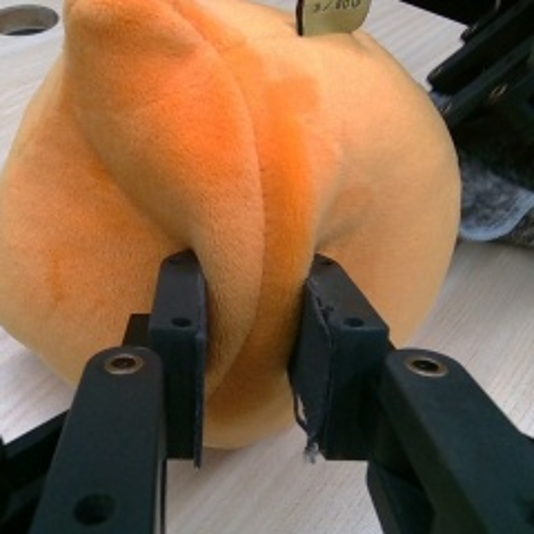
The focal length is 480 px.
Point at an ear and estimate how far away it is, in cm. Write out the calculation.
Location: (156, 123)
Edge pixels: (119, 184), (254, 153)
Span in the image = √((254 - 119)² + (184 - 153)²) = 139 px
Real span ≈ 2.8 cm
Depth = focal length · real span / span in the image = 480 · 2.8 / 139 = 9.7 cm
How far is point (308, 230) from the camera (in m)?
0.09
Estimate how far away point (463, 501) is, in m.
0.05
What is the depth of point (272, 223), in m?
0.09
